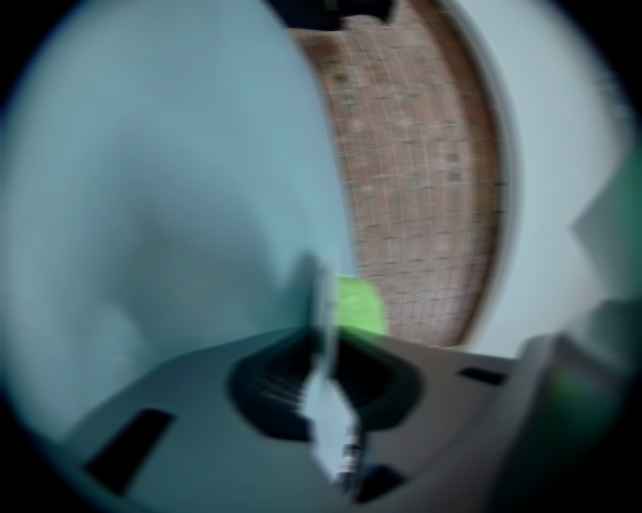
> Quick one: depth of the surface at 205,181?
Close to 69 mm.
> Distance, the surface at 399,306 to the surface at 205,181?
Close to 864 mm.
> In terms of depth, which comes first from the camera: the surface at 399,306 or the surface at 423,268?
The surface at 423,268 is closer.
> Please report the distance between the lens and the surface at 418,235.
It's 554 mm away.
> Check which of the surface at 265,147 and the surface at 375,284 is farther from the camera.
My answer is the surface at 375,284.
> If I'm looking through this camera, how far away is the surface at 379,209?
Approximately 556 mm.
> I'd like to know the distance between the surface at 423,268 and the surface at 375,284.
Just about 235 mm.
